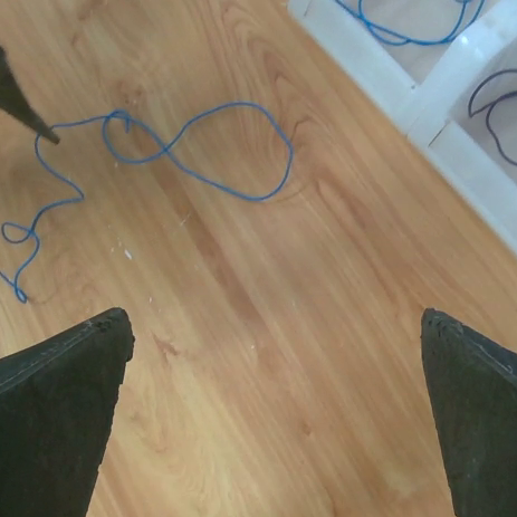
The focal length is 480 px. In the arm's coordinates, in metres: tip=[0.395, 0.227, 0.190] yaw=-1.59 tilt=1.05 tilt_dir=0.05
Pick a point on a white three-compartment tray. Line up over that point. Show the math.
White three-compartment tray: at (481, 168)
Spot straight below the gripper: (318, 335)
Offset right in the picture ≈ 0.099 m
Offset up in the picture ≈ 0.091 m
Picture right, in the arm's axes = (cos(yaw), sin(yaw)) = (cos(-1.59), sin(-1.59)) = (-0.019, -1.000)
Picture up, in the arm's axes = (-sin(yaw), cos(yaw)) = (1.000, -0.019)
Move = offset right · picture right + offset up · picture up = 0.099 · (-0.019, -1.000) + 0.091 · (1.000, -0.019) = (0.089, -0.101) m
Target = tip + move = (0.395, 0.227) + (0.089, -0.101) = (0.484, 0.126) m
Length of the move = √(0.089² + (-0.101)²) = 0.135 m
Lined up already (within 0.02 m)? 0.135 ≥ 0.02, so no
